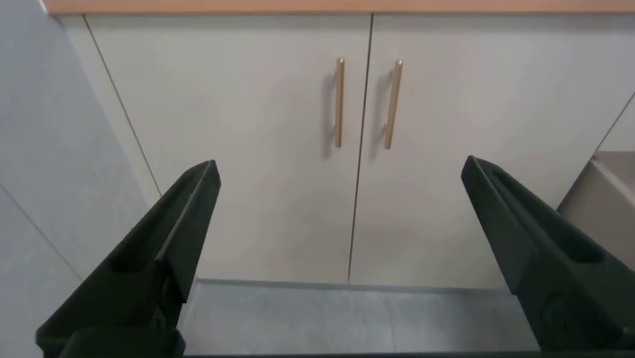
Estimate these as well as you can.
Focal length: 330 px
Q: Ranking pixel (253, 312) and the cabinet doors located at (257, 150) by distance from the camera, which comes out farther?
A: Pixel (253, 312)
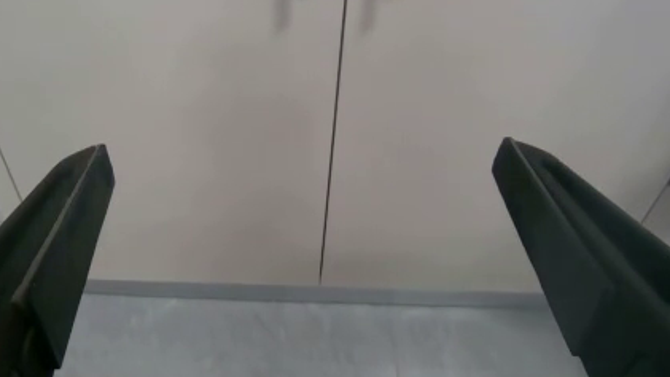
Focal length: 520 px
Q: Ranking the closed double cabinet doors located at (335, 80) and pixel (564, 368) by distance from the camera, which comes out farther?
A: Pixel (564, 368)
